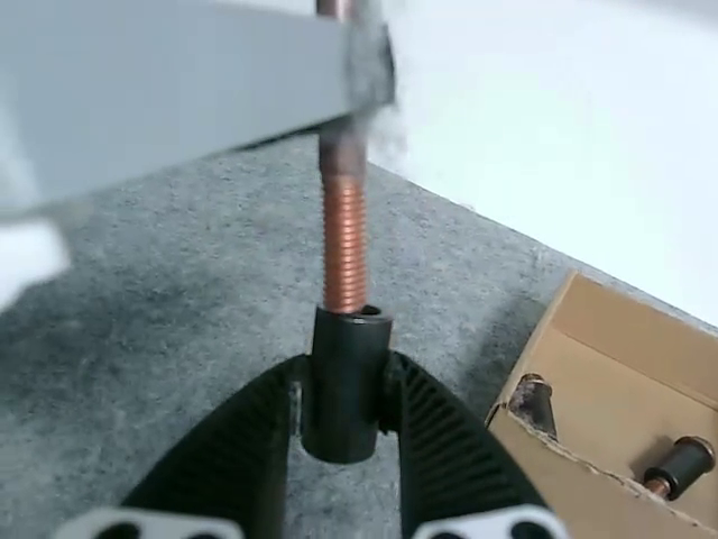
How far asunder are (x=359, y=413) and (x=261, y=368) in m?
0.174

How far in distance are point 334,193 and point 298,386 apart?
46 mm

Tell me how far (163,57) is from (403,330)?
289 millimetres

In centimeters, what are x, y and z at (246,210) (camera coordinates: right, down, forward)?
(-10.6, -4.9, 41.7)

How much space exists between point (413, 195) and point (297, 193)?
0.128 m

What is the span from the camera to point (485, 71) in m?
0.474

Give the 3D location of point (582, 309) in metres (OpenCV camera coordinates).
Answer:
(0.149, 0.028, 0.364)

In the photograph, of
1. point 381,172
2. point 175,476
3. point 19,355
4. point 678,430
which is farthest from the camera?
point 381,172

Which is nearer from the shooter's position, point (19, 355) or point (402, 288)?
point (19, 355)

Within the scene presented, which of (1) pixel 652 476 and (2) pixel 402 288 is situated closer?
(1) pixel 652 476

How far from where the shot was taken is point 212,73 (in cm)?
7.3

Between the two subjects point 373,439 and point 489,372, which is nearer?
point 373,439

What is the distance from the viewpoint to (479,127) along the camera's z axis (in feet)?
1.624

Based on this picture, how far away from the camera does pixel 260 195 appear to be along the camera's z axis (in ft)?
1.458

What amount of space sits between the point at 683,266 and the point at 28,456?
1.627ft

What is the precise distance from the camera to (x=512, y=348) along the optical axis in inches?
14.08

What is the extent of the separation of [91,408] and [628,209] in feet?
1.455

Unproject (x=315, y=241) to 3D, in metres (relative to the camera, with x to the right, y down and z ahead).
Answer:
(-0.047, -0.022, 0.406)

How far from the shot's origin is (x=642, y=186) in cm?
45.0

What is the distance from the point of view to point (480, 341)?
355 mm

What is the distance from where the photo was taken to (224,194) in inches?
16.92

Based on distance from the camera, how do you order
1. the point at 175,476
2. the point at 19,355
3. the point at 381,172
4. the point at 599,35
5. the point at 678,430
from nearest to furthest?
the point at 175,476 → the point at 19,355 → the point at 678,430 → the point at 599,35 → the point at 381,172

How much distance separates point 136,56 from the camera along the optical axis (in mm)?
63
